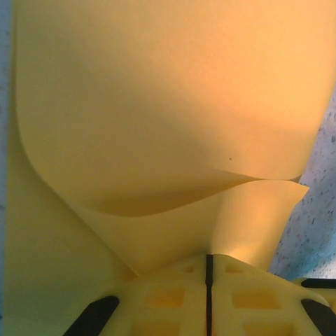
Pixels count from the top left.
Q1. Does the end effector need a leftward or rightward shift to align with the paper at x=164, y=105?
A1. left

